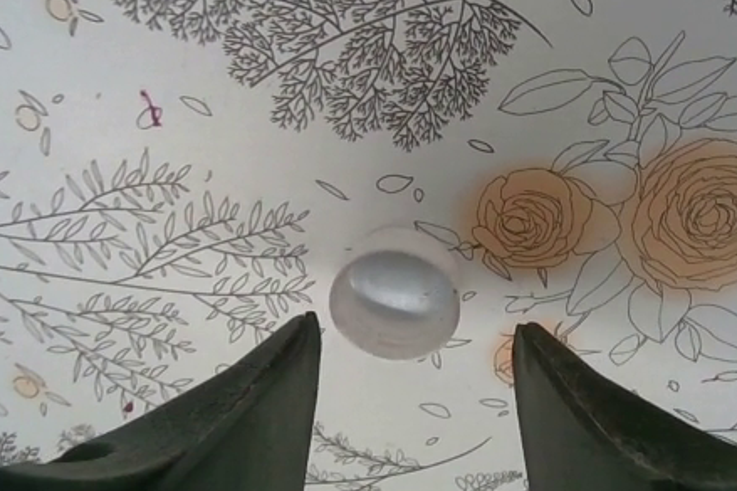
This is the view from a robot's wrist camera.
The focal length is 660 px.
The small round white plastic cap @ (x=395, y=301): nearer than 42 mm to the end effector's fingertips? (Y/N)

Y

